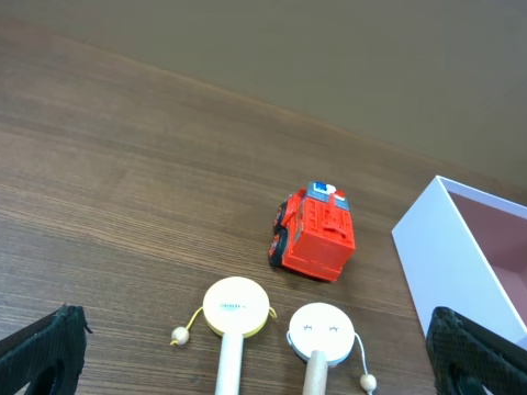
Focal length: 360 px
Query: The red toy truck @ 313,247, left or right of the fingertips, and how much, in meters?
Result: Right: 0.045 meters.
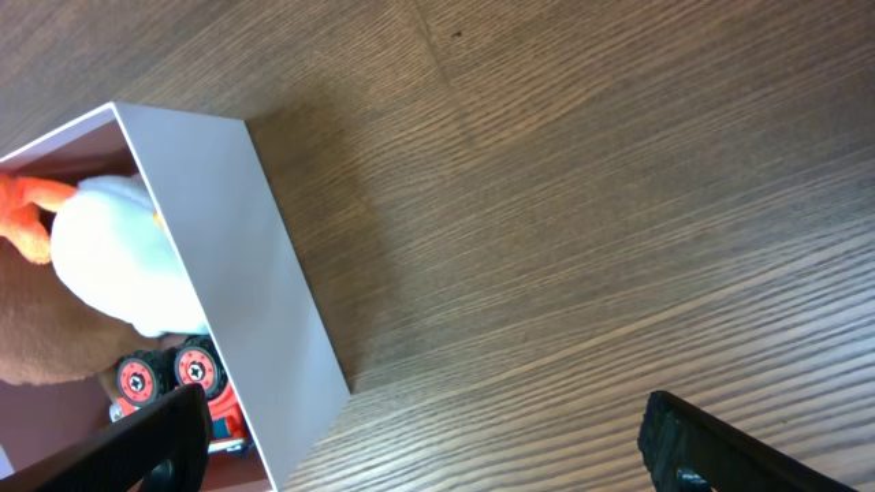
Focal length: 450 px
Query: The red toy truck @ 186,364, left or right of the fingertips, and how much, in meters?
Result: Left: 0.132 meters.
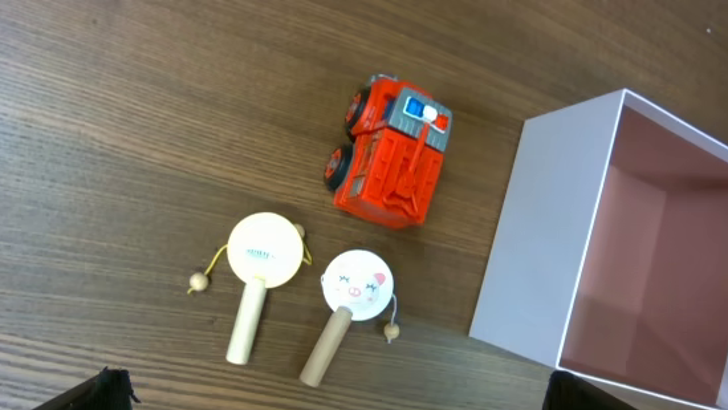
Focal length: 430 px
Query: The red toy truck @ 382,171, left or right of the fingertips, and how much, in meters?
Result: Right: 0.025 meters.
